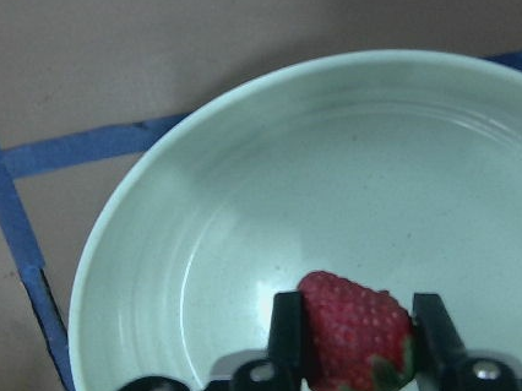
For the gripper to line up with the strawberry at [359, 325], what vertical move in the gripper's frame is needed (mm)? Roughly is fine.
8 millimeters up
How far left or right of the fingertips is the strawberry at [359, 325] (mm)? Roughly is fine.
1 millimeter left
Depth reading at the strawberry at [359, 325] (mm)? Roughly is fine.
141 millimeters
